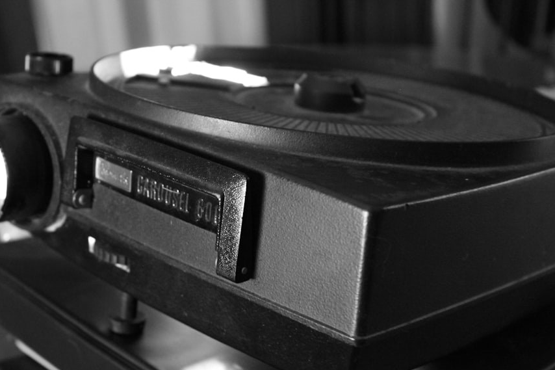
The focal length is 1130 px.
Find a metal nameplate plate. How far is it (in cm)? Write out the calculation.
Location: (163, 185)
Edges: (68, 138), (250, 231)
Span in the image = √((250 − 68)² + (231 − 138)²) = 204 px
Real span ≈ 11.4 cm
Depth = focal length × real span ÷ span in the image = 1130 × 11.4 ÷ 204 = 63.1 cm
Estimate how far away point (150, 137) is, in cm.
65.3
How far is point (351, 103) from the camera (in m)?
0.72
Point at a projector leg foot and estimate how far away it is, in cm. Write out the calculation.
Location: (128, 317)
Edges: (127, 335), (129, 294)
Span in the image = √((129 − 127)² + (335 − 294)²) = 41 px
Real span ≈ 2.5 cm
Depth = focal length × real span ÷ span in the image = 1130 × 2.5 ÷ 41 = 68.9 cm
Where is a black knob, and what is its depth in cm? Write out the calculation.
Location: (329, 93)
Edges: (294, 89), (364, 97)
Span in the image = √((364 − 294)² + (97 − 89)²) = 70 px
Real span ≈ 4.5 cm
Depth = focal length × real span ÷ span in the image = 1130 × 4.5 ÷ 70 = 72.6 cm
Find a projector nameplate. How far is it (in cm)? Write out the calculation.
Location: (160, 192)
Edges: (95, 164), (219, 217)
Span in the image = √((219 − 95)² + (217 − 164)²) = 135 px
Real span ≈ 7.6 cm
Depth = focal length × real span ÷ span in the image = 1130 × 7.6 ÷ 135 = 63.6 cm
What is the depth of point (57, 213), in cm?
72.0
